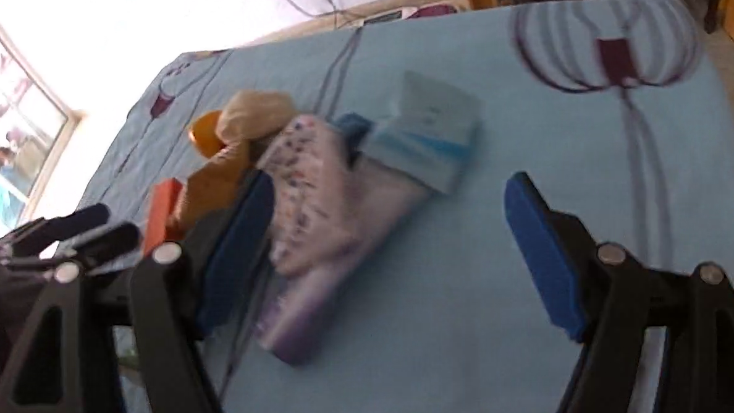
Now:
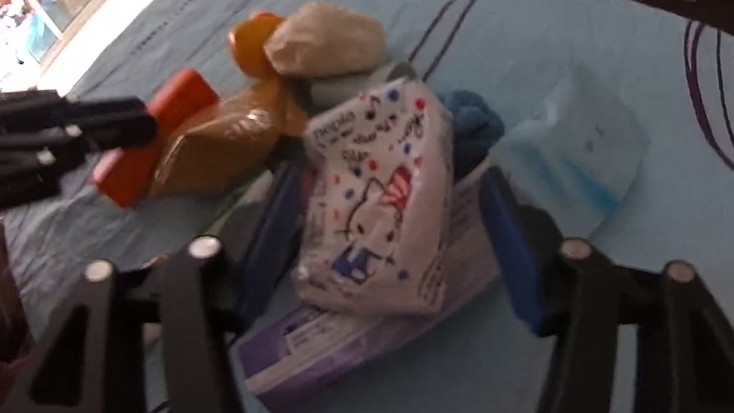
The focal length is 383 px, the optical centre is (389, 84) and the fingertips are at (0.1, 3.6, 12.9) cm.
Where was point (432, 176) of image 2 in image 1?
[328, 161]
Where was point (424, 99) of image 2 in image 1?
[314, 121]
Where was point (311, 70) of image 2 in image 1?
[250, 135]
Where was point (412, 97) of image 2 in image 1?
[306, 122]
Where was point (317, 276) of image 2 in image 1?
[286, 249]
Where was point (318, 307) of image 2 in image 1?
[292, 274]
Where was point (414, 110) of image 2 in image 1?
[309, 129]
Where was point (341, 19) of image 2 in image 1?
[258, 97]
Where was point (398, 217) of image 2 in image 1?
[314, 188]
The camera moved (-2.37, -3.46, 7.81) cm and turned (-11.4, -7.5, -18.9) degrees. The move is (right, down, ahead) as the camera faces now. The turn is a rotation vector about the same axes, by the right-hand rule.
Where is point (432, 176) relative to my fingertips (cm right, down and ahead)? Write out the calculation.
Match in image 1: (328, 161)
Lens distortion: small
Without the rotation = (328, 161) rotated by (11.4, 7.5, 18.9) degrees = (370, 69)
Parallax in y = 69 - 176 = -107 px
Pixels from centre = 69 - 84 = -15 px
Depth = (focal length * move down - pixels from centre * move ahead) / parallax = (383 * (-3.46) - (-15) * 7.81) / (-107) = (-1325.18 - (-117.15)) / (-107) = -1208.03 / (-107) = 11.3 cm
Right of the camera = (x - centre x) * depth / focal length = (432 - 389) * 11.3 / 383 = 1.3 cm
Down from the camera = (y - centre y) * depth / focal length = (176 - 84) * 11.3 / 383 = 2.7 cm
From the fingertips = (right, down, depth) - fingertips = (1.3, 2.7, 11.3) - (0.1, 3.6, 12.9) = (1.2, -0.9, -1.6) cm
Between the fingers? maybe
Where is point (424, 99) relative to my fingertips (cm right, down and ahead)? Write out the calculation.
Match in image 1: (314, 121)
Lens distortion: small
Without the rotation = (314, 121) rotated by (11.4, 7.5, 18.9) degrees = (369, 28)
Parallax in y = 28 - 99 = -71 px
Pixels from centre = 28 - 84 = -56 px
Depth = (focal length * move down - pixels from centre * move ahead) / parallax = (383 * (-3.46) - (-56) * 7.81) / (-71) = (-1325.18 - (-437.36)) / (-71) = -887.82 / (-71) = 12.5 cm
Right of the camera = (x - centre x) * depth / focal length = (424 - 389) * 12.5 / 383 = 1.1 cm
Down from the camera = (y - centre y) * depth / focal length = (99 - 84) * 12.5 / 383 = 0.5 cm
From the fingertips = (right, down, depth) - fingertips = (1.1, 0.5, 12.5) - (0.1, 3.6, 12.9) = (1.0, -3.1, -0.4) cm
Between the fingers? no
